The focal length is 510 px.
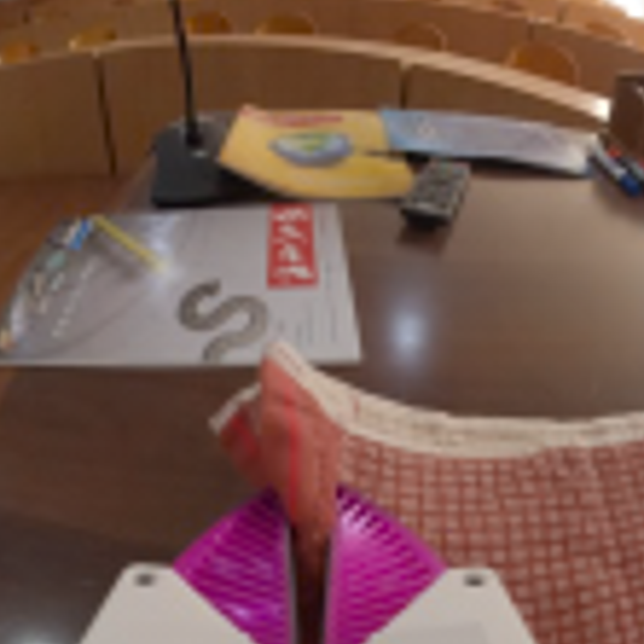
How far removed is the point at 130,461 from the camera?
26.3cm

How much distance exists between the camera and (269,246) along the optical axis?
1.390 feet

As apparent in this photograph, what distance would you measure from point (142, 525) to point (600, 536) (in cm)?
23.1

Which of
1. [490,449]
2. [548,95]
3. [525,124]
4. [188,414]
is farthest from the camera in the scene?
[548,95]

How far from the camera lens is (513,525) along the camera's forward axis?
0.720ft

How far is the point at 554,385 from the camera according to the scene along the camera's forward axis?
1.006 ft

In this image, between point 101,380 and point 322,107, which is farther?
point 322,107

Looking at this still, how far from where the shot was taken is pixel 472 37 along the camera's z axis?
8.499ft

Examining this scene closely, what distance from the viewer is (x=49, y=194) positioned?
8.215 ft

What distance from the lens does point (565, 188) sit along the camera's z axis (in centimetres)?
53.5

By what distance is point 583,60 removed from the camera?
232.9 centimetres

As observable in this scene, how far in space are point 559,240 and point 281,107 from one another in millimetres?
1949

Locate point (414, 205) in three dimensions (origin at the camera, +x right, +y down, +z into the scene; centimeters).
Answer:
(8.3, -10.3, 44.1)

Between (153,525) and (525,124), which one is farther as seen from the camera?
(525,124)

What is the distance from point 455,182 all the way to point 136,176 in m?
0.350

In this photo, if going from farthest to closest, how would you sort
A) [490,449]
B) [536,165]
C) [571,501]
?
[536,165], [490,449], [571,501]

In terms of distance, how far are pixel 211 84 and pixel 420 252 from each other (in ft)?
7.143

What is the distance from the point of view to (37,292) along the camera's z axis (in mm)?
374

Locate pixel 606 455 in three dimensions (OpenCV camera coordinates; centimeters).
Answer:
(16.0, 7.7, 24.7)

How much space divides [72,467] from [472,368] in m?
0.254

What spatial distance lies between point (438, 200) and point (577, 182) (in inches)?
9.09

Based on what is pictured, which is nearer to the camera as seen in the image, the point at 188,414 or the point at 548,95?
the point at 188,414

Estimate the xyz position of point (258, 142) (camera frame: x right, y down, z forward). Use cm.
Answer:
(-7.5, -21.1, 56.9)
